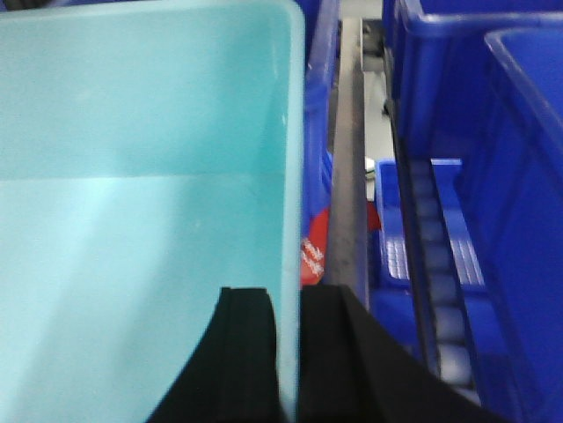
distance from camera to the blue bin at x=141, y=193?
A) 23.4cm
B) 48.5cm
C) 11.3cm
A
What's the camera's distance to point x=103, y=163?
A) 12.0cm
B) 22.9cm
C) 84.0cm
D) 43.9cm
B
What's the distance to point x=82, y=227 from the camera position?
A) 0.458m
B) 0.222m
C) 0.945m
B
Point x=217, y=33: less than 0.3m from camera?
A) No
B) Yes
B
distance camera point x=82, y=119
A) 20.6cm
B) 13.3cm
A
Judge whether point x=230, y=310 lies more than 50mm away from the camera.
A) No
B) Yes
B
